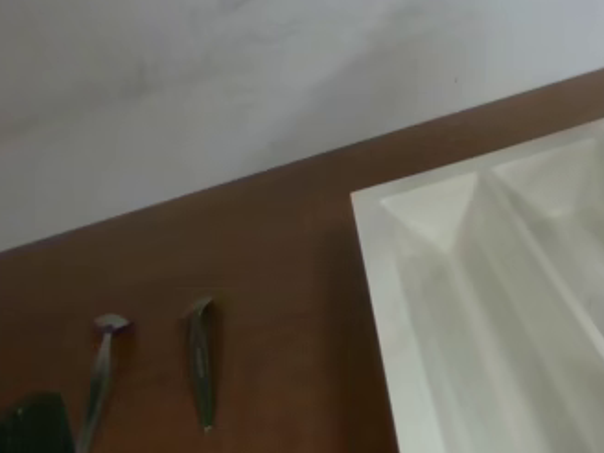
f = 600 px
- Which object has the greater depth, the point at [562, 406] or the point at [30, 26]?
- The point at [30, 26]
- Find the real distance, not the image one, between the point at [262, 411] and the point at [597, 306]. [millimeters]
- 206 millimetres
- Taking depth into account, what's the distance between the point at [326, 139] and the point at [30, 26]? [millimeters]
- 302 millimetres
